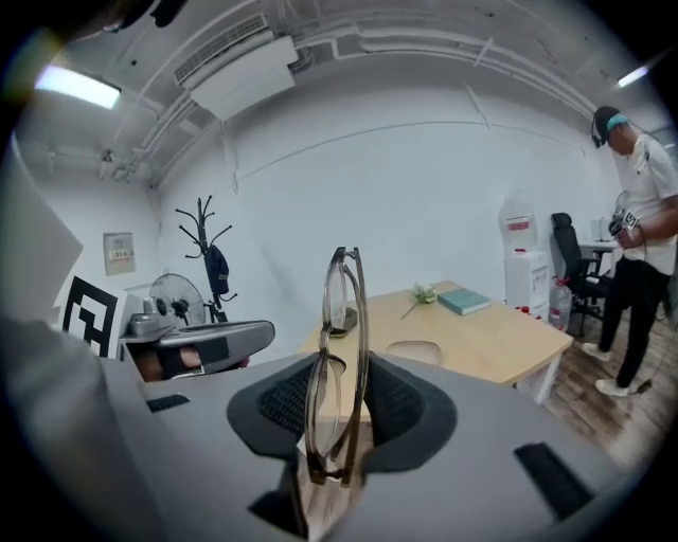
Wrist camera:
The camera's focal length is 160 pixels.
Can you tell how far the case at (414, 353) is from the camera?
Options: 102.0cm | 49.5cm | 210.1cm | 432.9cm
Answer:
49.5cm
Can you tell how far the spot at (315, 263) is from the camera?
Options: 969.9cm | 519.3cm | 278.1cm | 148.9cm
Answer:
148.9cm
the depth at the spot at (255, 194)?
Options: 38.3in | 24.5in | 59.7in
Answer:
59.7in
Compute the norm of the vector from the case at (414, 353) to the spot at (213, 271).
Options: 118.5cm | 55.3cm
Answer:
118.5cm
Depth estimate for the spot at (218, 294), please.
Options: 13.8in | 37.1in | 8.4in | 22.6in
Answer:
37.1in
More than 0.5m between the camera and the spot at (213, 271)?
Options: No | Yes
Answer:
Yes
